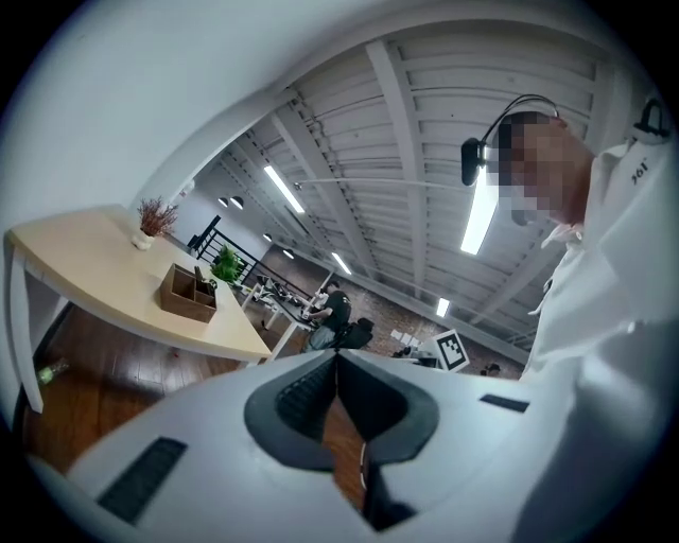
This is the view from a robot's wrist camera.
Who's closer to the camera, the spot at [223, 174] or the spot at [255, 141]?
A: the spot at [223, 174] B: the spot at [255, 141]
B
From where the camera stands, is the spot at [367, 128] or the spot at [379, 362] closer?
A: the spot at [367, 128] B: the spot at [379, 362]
B
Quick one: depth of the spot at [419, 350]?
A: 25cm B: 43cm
A
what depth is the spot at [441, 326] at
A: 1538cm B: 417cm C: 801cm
B
